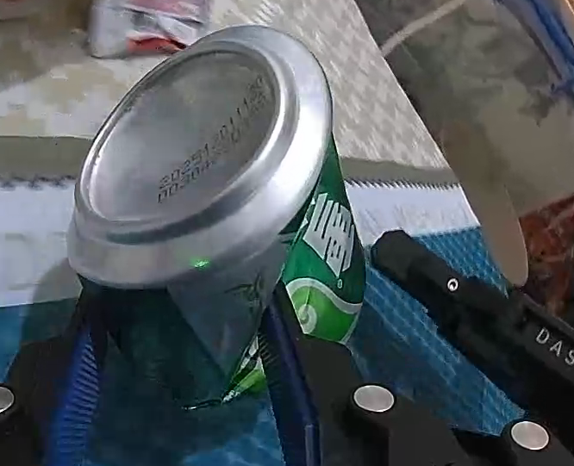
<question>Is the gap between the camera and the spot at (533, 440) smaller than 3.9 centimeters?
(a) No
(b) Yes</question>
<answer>a</answer>
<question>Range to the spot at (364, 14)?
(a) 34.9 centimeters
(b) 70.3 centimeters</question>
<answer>b</answer>
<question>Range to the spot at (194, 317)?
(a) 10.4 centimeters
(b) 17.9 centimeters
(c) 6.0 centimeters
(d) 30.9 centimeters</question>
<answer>a</answer>
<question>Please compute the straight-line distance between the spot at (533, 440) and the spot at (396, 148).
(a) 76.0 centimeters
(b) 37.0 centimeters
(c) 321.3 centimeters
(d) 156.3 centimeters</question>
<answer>b</answer>
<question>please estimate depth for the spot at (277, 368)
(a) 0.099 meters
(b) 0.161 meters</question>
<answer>a</answer>
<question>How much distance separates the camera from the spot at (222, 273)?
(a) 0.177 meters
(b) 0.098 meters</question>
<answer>b</answer>
